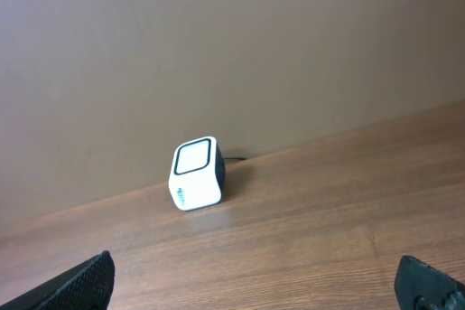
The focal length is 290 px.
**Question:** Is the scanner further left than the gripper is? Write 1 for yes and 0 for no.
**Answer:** 1

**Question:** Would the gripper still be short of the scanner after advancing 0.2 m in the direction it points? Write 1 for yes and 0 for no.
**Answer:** 1

